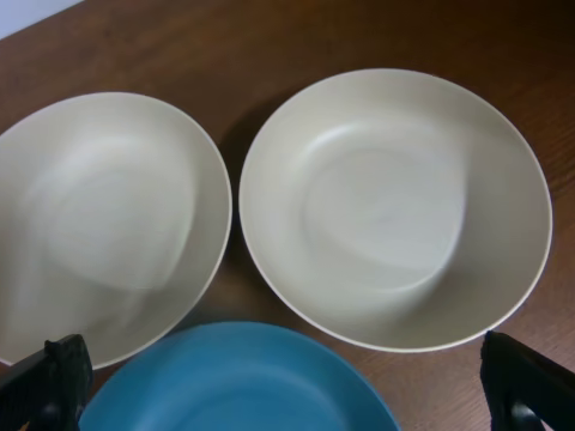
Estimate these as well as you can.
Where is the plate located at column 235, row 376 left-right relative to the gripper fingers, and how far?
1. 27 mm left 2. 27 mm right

1.

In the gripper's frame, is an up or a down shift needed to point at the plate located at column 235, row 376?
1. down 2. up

1.

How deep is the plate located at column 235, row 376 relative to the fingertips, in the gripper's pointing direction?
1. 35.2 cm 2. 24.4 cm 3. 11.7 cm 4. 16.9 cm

3.

